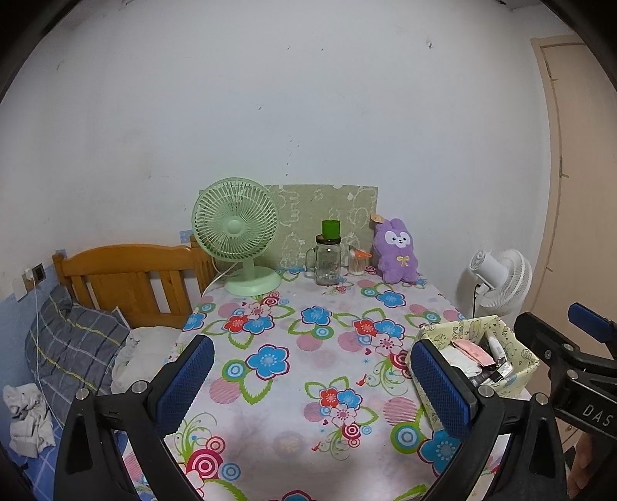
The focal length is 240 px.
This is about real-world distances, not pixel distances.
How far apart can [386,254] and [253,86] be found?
69.6cm

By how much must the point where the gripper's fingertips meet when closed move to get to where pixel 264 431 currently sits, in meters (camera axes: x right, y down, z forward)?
(-0.068, 0.203, 0.154)

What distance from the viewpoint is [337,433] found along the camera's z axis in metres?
0.282

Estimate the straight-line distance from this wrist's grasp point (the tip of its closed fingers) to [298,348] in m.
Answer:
0.352

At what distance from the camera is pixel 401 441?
0.845 ft

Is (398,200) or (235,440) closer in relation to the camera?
(235,440)

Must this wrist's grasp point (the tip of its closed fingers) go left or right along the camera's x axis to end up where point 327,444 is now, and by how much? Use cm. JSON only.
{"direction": "right", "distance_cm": 2.3}

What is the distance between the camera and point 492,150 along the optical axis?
27.16 inches

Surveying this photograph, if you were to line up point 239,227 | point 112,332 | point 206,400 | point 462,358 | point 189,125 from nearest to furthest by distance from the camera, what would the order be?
1. point 462,358
2. point 206,400
3. point 239,227
4. point 189,125
5. point 112,332

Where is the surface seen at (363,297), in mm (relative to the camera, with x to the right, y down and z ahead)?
(143, 79, 643)

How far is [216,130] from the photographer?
62.1cm

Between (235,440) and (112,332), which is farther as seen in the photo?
(112,332)

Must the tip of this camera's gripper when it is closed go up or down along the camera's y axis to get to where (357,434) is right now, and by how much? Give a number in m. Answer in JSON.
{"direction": "down", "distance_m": 0.205}

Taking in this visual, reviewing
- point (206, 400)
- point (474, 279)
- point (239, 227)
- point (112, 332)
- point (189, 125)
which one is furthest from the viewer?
point (474, 279)

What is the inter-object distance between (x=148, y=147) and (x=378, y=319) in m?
0.912

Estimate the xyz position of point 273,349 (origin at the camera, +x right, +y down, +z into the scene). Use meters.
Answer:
(-0.076, 0.163, 0.455)

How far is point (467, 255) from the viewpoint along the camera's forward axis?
2.864 ft

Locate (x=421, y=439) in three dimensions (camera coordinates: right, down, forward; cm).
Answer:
(16.2, 25.0, 25.4)

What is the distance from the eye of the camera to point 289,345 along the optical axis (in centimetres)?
46.7

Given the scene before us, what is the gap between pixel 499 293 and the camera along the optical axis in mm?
702

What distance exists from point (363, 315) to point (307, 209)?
39.0cm

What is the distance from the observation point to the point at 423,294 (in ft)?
2.124

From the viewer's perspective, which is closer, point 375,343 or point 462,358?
point 462,358

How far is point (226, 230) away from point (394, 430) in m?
0.522

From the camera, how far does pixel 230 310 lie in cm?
58.3

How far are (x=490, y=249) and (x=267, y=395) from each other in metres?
1.089

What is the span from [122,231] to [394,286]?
3.308 ft
